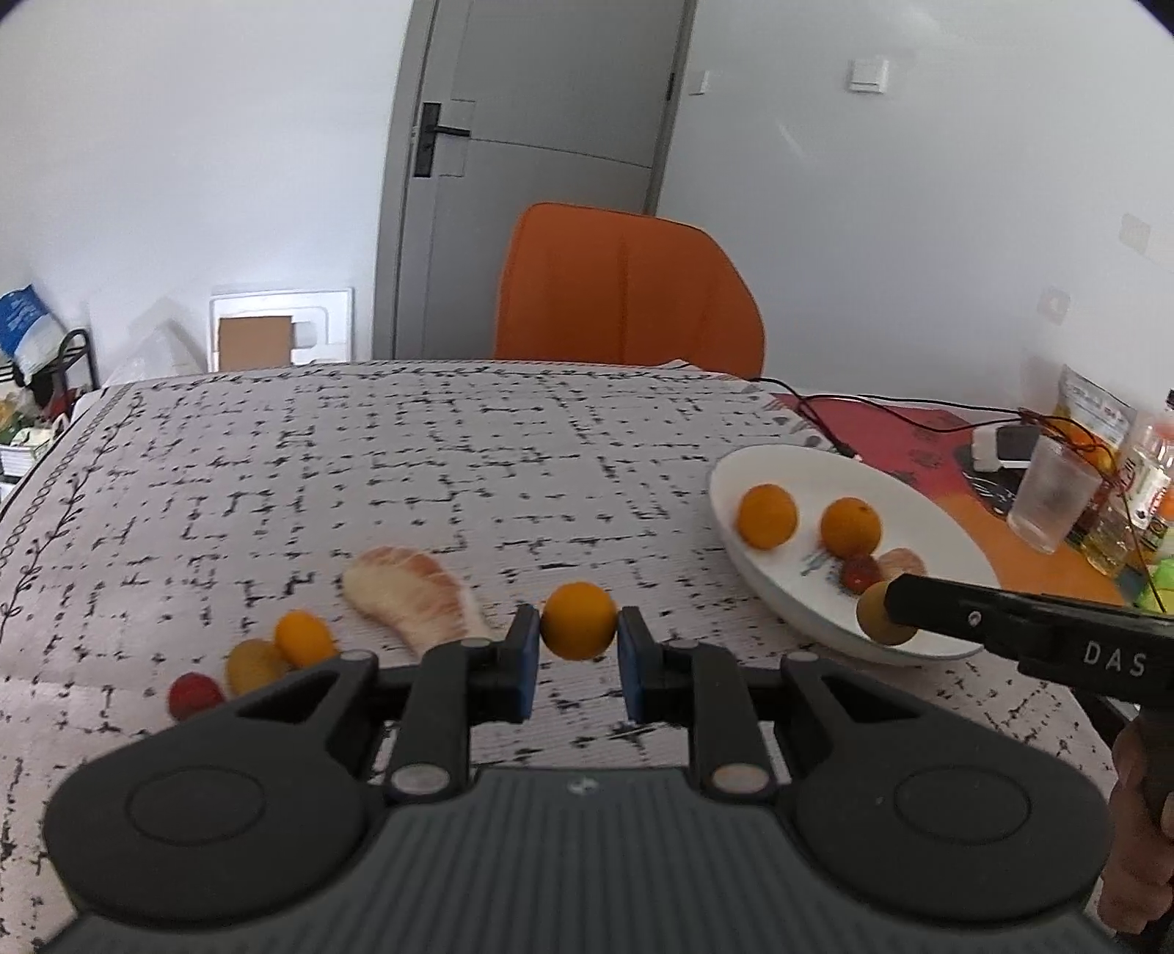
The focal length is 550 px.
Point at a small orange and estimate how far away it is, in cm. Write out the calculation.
Location: (768, 514)
Edges: (752, 488), (780, 545)
Size in pixels = √((780 − 752)² + (545 − 488)²) = 64 px
Real size ≈ 3.8 cm
Distance = focal length × real size ÷ size in pixels = 550 × 3.8 ÷ 64 = 32.7 cm
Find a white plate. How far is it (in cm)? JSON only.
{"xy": [797, 564], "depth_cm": 31.7}
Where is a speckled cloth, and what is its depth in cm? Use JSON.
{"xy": [197, 508], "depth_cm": 26.4}
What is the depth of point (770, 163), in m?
1.156
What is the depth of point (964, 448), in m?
0.629
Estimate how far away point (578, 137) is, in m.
1.463
